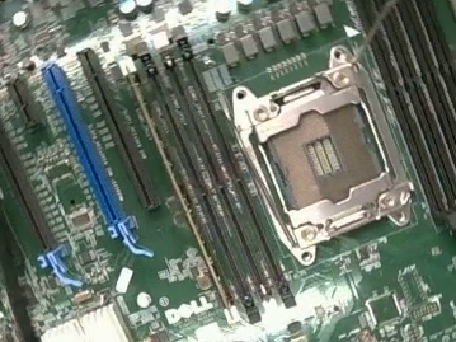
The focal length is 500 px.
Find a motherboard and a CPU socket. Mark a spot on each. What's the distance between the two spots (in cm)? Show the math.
Motherboard: pixel (219, 135), depth ≈ 26.5 cm
CPU socket: pixel (318, 144), depth ≈ 27.0 cm
Difference in the image plane ≈ 5.4 cm
Depth difference = 27.0 - 26.5 = 0.5 cm
Straight-line distance = √(difference in the image plane² + depth difference²) = √(5.4² + 0.5²) = 5.4 cm
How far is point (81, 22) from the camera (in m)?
0.267
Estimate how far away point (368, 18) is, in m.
0.263
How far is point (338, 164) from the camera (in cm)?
27.1
